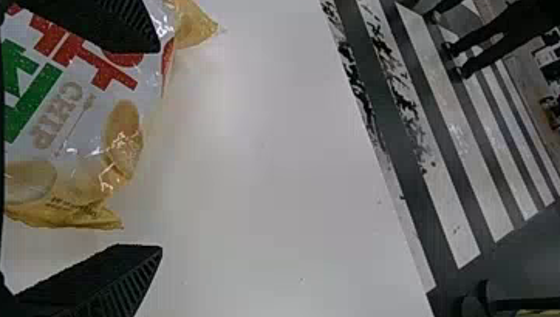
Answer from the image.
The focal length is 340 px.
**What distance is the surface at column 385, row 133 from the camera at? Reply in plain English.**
The surface at column 385, row 133 appears at a camera distance of 2078 millimetres.

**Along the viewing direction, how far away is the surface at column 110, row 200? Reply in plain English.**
From the viewpoint of this photo, the surface at column 110, row 200 is 259 millimetres away.

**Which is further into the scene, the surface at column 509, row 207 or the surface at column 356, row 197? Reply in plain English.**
Between the surface at column 509, row 207 and the surface at column 356, row 197, the object deeper in the scene is the surface at column 509, row 207.

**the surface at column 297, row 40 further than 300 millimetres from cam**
yes

